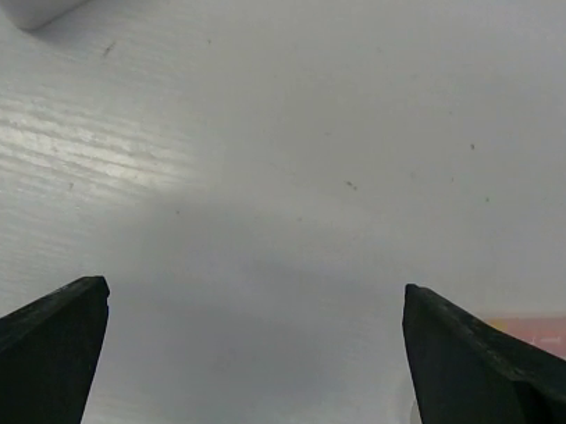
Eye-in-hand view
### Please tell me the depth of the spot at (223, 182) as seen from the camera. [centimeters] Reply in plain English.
The spot at (223, 182) is at a depth of 28cm.

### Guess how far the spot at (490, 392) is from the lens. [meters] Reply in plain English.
The spot at (490, 392) has a depth from the camera of 0.09m.

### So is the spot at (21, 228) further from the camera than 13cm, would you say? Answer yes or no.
Yes

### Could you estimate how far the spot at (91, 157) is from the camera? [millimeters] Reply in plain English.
In this image, the depth of the spot at (91, 157) is roughly 269mm.

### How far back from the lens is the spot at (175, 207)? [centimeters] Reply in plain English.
From where the picture was taken, the spot at (175, 207) is about 28cm away.

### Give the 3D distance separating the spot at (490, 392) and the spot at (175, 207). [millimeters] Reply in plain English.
The spot at (490, 392) and the spot at (175, 207) are 211mm apart.

